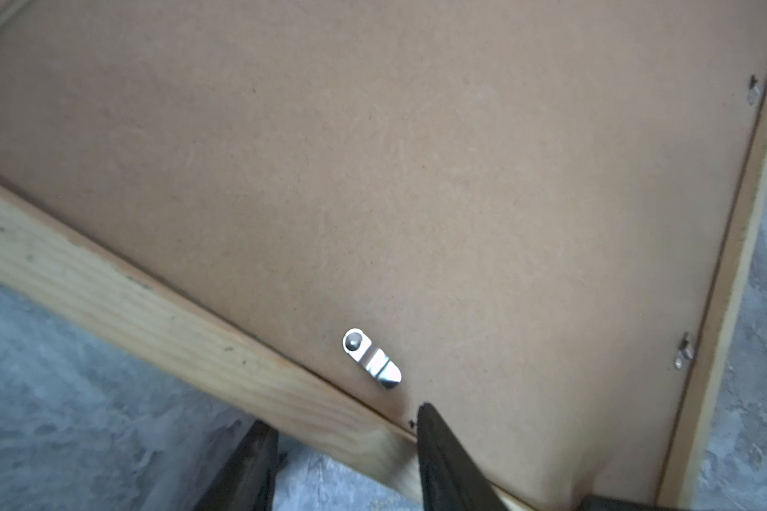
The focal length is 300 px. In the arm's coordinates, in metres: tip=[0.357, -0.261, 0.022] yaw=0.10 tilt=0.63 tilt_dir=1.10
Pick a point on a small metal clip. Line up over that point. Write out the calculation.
Small metal clip: pixel (371, 359)
Where the gripper would land: (342, 425)
Error right in the picture ≈ 0.010 m
Error up in the picture ≈ 0.018 m
Picture right, in the arm's axes = (cos(yaw), sin(yaw)) = (cos(0.10), sin(0.10)) = (0.995, 0.100)
Picture up, in the arm's axes = (-sin(yaw), cos(yaw)) = (-0.100, 0.995)
Move = error right × picture right + error up × picture up = 0.010 × (0.995, 0.100) + 0.018 × (-0.100, 0.995) = (0.008, 0.019) m
Goal = tip + move = (0.357, -0.261) + (0.008, 0.019) = (0.365, -0.242) m
Distance to move = √(0.008² + 0.019²) = 0.021 m
Lined up before the move (within 0.02 m)? 0.021 ≥ 0.02, so no
